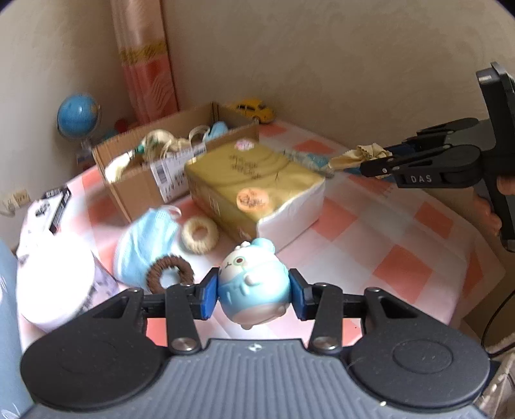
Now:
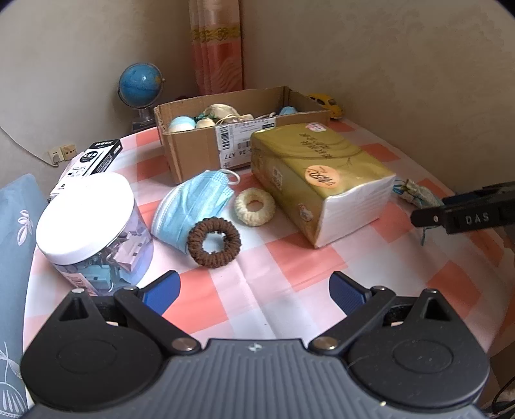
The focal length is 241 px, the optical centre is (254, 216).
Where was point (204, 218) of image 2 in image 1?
[157, 258]
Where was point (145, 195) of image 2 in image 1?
[101, 240]
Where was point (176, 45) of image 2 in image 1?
[106, 69]
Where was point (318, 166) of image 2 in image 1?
[248, 189]
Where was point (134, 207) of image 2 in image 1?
[94, 263]
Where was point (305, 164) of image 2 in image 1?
[236, 190]
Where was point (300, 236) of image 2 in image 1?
hidden
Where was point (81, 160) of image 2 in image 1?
[36, 214]
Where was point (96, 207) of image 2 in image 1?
[63, 271]
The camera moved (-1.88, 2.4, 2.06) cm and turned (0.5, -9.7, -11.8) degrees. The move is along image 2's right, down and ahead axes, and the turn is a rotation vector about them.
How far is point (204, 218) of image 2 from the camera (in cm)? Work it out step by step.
Same point in image 1: (157, 258)
Lens distortion: too large to triangulate
Depth by eye ≈ 20.1 cm
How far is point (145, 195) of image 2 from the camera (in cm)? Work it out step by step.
Same point in image 1: (101, 240)
Lens distortion: too large to triangulate
Depth by eye ≈ 27.9 cm
